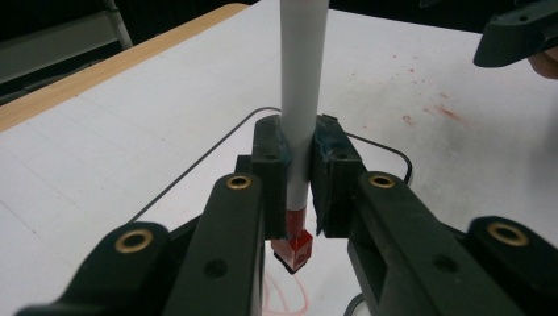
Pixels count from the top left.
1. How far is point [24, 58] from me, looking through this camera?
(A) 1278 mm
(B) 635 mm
(A) 1278 mm
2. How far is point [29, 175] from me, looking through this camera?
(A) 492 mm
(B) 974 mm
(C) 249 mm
(C) 249 mm
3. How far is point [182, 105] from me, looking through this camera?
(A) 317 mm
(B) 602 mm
(A) 317 mm
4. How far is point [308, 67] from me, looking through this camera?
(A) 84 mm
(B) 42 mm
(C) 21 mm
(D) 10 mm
(A) 84 mm
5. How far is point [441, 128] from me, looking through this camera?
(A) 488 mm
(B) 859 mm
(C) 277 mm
(C) 277 mm
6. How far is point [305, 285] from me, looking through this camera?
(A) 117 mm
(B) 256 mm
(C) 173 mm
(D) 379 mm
(C) 173 mm
